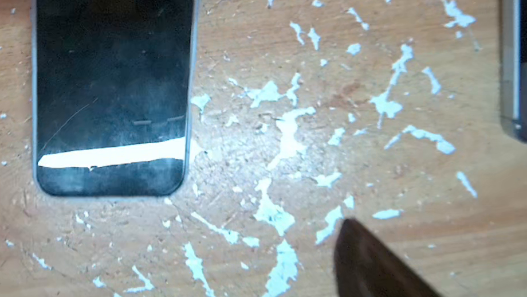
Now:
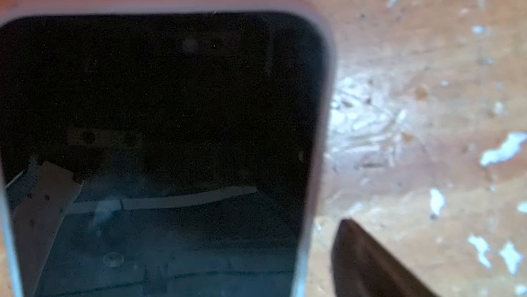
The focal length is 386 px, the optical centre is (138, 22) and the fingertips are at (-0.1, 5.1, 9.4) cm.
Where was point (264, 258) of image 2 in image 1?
[173, 28]
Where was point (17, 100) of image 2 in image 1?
out of view
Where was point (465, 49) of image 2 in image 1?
out of view
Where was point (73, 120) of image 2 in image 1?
out of view
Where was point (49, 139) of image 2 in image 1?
out of view
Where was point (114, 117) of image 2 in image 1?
out of view
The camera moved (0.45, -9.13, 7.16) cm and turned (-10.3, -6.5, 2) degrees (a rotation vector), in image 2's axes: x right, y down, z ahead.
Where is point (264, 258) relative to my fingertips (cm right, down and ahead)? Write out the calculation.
Match in image 1: (173, 28)
Lens distortion: small
Corrected for the turn = (173, 28) rotated by (10.3, 6.5, -2) degrees = (218, -45)
Parallax in y = -45 - 258 = -303 px
Pixels from centre = -45 - 22 = -67 px
Depth = (focal length * move down - pixels from centre * move ahead) / parallax = (386 * (-9.13) - (-67) * 7.16) / (-303) = (-3524.18 - (-479.72)) / (-303) = -3044.46 / (-303) = 10.0 cm
Right of the camera ~ 3.3 cm
Down from the camera ~ 5.7 cm
From the fingertips = (right, down, depth) - fingertips = (3.3, 5.7, 10.0) - (-0.1, 5.1, 9.4) = (3.4, 0.6, 0.6) cm
Would the fingertips close on that exact spot? maybe
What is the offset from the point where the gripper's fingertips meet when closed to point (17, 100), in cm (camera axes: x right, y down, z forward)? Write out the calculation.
Match in image 1: out of view, so can't triangulate
Depth ~ 8.5 cm
Right of the camera = (x - centre x) * depth / focal length = (17 - 138) * 8.5 / 386 = -2.7 cm
Down from the camera = (y - centre y) * depth / focal length = (100 - 22) * 8.5 / 386 = 1.7 cm
From the fingertips = (right, down, depth) - fingertips = (-2.7, 1.7, 8.5) - (-0.1, 5.1, 9.4) = (-2.6, -3.4, -0.9) cm
Would the fingertips close on that exact spot? no
